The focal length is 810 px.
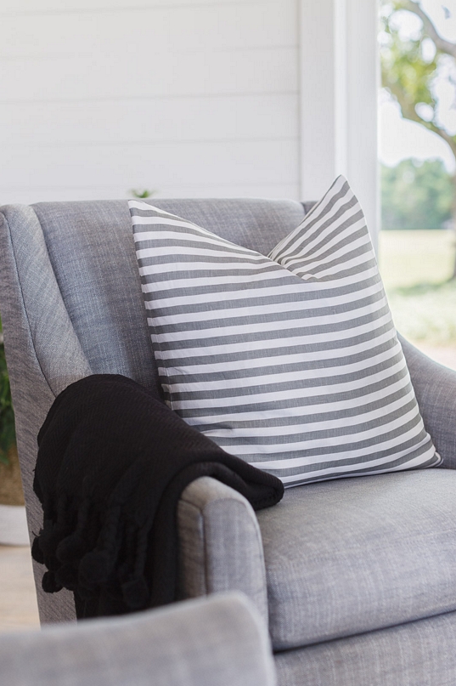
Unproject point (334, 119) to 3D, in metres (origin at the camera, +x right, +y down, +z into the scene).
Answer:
(0.33, -0.68, 2.49)

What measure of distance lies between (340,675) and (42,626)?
56cm

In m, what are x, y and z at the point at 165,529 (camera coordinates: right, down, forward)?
(-0.07, 0.20, 0.88)

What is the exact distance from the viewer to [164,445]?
3.09ft

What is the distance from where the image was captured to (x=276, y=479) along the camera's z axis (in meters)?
1.07

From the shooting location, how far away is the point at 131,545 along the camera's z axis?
0.91 metres

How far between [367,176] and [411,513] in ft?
5.65

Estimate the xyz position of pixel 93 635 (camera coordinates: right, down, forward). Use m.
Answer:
(-0.08, 0.17, 0.46)

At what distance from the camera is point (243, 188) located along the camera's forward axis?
2568 millimetres

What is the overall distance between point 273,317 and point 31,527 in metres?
0.50

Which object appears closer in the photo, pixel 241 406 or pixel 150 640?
pixel 150 640

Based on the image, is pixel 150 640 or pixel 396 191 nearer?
pixel 150 640

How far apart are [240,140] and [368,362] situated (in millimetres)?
1457

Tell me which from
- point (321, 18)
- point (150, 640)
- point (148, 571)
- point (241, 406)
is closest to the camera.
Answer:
point (150, 640)

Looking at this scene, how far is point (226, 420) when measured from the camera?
3.87 ft

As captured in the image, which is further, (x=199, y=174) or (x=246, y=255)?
(x=199, y=174)

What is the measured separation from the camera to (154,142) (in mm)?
2572

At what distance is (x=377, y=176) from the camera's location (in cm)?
259

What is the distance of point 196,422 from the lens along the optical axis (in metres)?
1.20

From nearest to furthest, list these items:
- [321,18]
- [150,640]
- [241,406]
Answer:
[150,640] < [241,406] < [321,18]

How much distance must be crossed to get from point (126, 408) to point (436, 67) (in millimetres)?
1880

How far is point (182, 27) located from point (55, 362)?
164 centimetres

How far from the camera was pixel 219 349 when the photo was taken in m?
1.20
